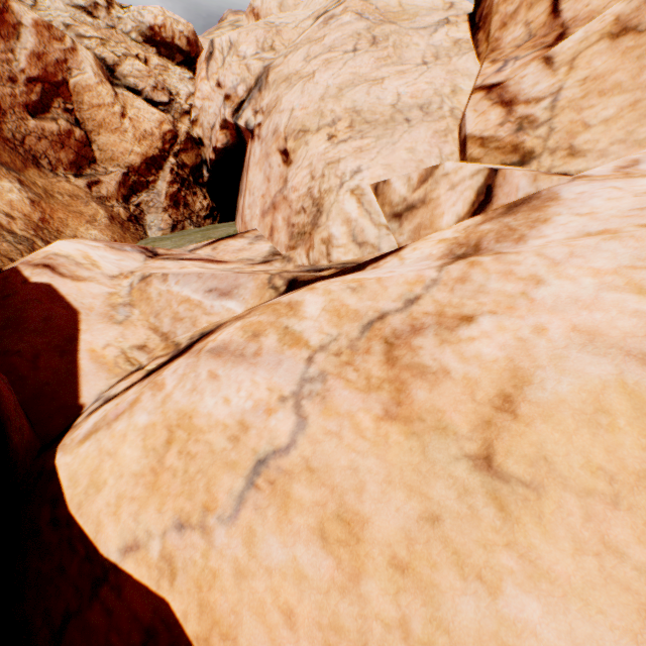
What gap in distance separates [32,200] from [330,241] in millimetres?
10630

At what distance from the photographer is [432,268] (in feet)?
12.9

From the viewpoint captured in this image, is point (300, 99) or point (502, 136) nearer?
point (502, 136)

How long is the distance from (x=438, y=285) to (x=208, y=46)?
1856cm

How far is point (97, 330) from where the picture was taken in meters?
6.61

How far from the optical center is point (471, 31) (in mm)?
10594

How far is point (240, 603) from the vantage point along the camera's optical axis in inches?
104

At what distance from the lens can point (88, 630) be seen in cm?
298

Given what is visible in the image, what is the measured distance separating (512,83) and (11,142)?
15.5m

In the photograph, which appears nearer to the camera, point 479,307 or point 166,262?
point 479,307

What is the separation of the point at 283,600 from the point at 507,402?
2411 mm

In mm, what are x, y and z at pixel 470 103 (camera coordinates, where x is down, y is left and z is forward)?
(-5432, -3659, 7992)

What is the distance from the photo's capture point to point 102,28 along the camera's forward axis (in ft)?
49.9

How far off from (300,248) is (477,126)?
497cm

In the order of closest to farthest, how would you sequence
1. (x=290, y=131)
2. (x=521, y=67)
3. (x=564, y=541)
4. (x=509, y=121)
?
1. (x=564, y=541)
2. (x=509, y=121)
3. (x=521, y=67)
4. (x=290, y=131)

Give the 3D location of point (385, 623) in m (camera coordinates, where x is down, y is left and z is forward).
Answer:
(2.14, -0.44, 2.31)

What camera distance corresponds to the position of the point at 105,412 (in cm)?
444

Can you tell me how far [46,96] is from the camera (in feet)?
39.7

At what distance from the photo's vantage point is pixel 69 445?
4.11 metres

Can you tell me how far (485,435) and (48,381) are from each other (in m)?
6.62

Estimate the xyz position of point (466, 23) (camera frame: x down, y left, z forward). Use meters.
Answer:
(-10.13, -4.87, 10.93)

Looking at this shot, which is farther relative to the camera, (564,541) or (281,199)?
(281,199)

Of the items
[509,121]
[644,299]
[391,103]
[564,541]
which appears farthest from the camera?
[391,103]
